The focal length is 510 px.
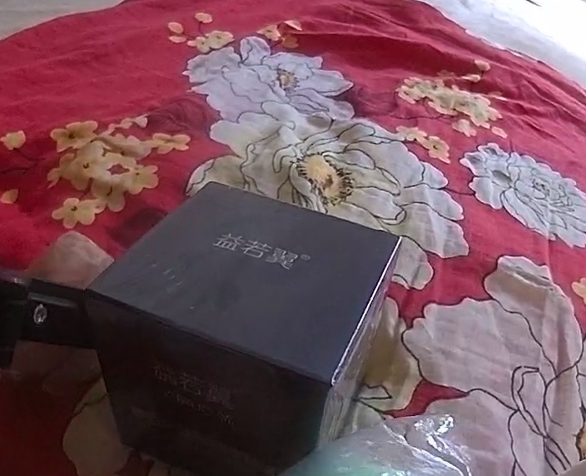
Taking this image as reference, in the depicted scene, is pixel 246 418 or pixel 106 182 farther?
pixel 106 182

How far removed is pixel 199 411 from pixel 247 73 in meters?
0.316

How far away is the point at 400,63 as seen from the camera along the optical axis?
453mm

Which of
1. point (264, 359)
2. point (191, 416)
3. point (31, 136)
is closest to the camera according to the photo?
point (264, 359)

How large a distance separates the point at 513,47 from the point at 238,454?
0.660m

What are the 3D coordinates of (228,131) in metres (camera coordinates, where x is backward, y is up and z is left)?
(-0.323, 0.069, 0.041)

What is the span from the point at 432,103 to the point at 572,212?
148 millimetres

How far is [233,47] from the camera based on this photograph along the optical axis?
1.406 ft

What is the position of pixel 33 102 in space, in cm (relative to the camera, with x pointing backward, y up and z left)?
(-31.0, 10.0, 17.4)

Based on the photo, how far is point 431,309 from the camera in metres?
0.222

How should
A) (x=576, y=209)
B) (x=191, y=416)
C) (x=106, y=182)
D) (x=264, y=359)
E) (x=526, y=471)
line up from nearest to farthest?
(x=264, y=359) < (x=191, y=416) < (x=526, y=471) < (x=106, y=182) < (x=576, y=209)

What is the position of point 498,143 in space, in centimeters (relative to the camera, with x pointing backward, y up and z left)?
(-38.1, 8.1, -15.8)

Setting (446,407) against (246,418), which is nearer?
(246,418)

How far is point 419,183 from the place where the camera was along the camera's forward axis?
1.008 feet

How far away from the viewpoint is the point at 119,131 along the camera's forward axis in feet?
0.959

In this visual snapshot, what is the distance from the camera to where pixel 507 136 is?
15.56 inches

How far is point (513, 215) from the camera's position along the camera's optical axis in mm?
298

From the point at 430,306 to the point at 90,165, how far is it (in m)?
0.194

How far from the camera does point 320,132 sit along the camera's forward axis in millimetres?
340

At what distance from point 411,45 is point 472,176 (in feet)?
0.641

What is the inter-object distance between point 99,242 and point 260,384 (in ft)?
0.469

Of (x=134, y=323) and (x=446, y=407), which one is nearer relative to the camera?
(x=134, y=323)

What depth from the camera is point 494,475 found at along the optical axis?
0.522 feet
